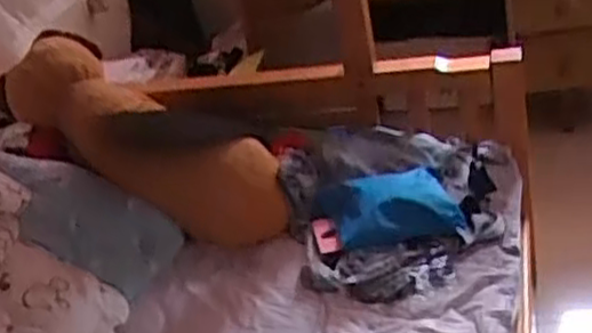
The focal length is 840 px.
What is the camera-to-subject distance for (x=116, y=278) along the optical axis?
1.853 meters

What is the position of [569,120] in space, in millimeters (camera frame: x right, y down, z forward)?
(915, -155, 2792)

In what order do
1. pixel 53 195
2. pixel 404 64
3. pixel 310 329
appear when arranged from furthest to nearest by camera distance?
pixel 404 64 > pixel 53 195 > pixel 310 329

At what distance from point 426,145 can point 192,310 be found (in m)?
0.693

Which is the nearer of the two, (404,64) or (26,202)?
(26,202)

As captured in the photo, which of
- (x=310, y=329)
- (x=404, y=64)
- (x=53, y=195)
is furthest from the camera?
(x=404, y=64)

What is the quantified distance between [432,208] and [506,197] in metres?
0.203

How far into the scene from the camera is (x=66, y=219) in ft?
6.044

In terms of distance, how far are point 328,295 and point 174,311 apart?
32.2 cm

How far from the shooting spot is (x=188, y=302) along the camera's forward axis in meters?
1.744

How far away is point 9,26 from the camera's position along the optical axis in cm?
51.8

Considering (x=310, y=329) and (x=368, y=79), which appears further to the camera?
(x=368, y=79)

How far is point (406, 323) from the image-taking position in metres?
1.635

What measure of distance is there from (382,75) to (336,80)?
11.2 centimetres

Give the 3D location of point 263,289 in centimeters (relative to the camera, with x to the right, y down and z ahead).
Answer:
(-7.0, 26.4, 180.3)

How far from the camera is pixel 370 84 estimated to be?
7.264ft

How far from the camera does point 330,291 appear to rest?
172.6cm

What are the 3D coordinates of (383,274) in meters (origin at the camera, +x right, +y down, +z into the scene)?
(0.180, 0.223, 1.728)

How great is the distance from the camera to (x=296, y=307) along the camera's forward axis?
173.2 cm

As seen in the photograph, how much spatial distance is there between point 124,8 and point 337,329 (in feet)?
5.417

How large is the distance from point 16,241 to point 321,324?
684 millimetres

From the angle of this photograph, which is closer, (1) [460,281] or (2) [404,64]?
(1) [460,281]

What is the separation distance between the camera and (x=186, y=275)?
1872 mm
